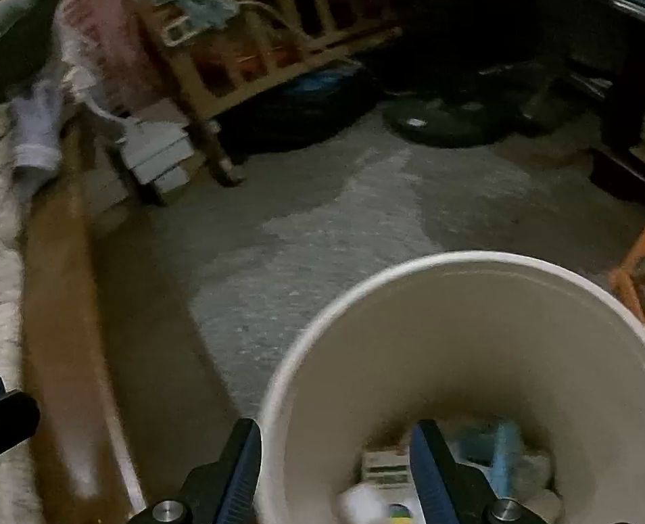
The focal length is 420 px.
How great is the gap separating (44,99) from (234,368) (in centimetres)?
53.8

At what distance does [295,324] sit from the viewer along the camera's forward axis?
745mm

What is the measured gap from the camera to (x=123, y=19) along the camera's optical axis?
3.661ft

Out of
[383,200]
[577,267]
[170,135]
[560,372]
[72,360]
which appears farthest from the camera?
[170,135]

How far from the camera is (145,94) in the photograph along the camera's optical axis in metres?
1.272

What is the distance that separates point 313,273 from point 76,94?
552 mm

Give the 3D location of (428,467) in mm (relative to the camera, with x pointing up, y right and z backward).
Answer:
(-50, 26, -91)

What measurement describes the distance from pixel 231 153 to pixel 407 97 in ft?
1.664

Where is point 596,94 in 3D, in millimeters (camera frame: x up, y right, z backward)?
(475, 711, -870)

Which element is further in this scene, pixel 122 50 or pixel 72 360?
pixel 122 50

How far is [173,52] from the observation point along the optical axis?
0.816 meters

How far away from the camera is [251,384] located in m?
0.684

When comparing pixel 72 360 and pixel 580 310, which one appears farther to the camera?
pixel 580 310

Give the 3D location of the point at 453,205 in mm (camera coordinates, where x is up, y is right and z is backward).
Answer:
(122, 270, -838)

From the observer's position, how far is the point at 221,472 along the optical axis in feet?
0.279

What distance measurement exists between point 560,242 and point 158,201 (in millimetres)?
1000

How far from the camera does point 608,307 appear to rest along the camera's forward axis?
0.229 meters

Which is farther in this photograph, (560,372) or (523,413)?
(523,413)

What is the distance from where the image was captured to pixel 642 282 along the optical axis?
1.809 ft

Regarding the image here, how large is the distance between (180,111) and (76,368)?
1.035 meters

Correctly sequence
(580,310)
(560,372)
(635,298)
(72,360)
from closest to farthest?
(72,360) → (580,310) → (560,372) → (635,298)

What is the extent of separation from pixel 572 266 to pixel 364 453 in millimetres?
548

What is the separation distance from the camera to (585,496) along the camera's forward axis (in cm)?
26.4
